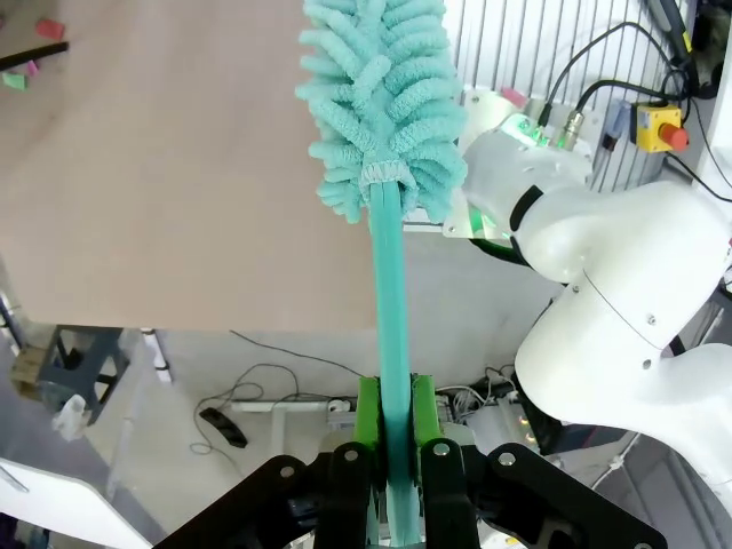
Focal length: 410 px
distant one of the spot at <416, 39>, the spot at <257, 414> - The spot at <257, 414>.
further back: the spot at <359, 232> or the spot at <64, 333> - The spot at <64, 333>.
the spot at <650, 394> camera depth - 29.2 cm.
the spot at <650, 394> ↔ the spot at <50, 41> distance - 70.1 cm.
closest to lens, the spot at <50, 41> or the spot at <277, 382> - The spot at <50, 41>.
